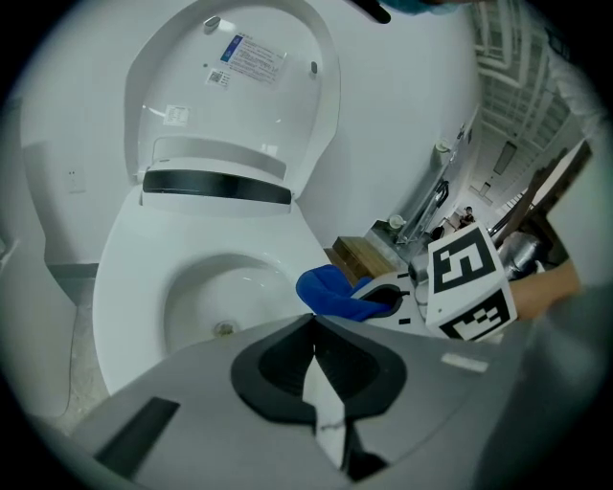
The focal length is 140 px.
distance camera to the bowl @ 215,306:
33.4 cm
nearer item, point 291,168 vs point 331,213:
point 291,168
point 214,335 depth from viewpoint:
32.7 cm
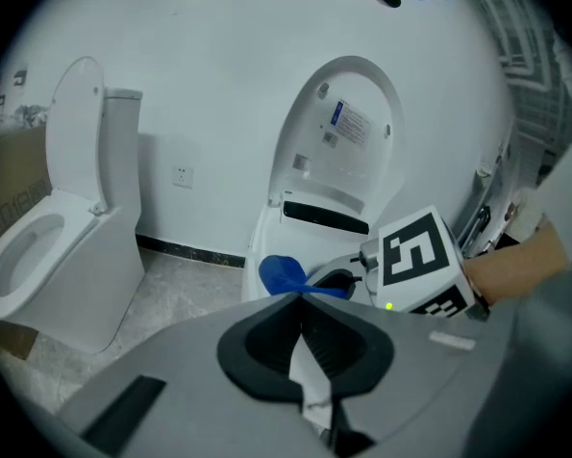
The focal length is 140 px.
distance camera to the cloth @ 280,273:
20.3 cm
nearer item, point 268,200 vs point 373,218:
point 268,200
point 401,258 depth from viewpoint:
9.6 cm
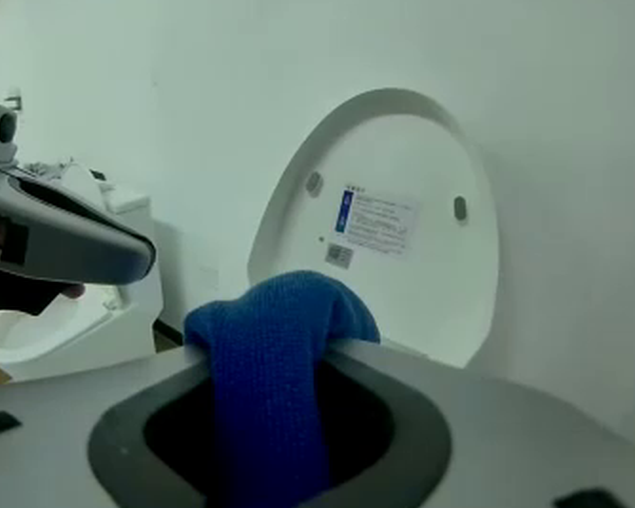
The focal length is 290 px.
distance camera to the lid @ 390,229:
52.7 cm
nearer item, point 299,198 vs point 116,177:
point 299,198
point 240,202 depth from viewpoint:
75.7 cm
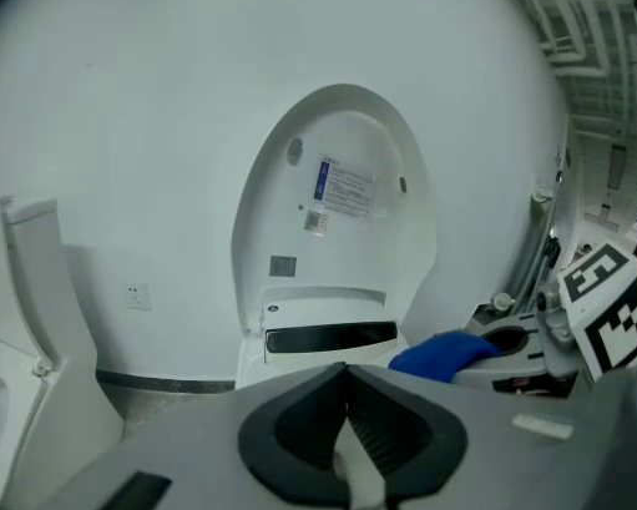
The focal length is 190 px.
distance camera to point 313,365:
31.5 cm
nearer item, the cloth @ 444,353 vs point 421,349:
the cloth @ 444,353
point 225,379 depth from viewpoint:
59.0 cm
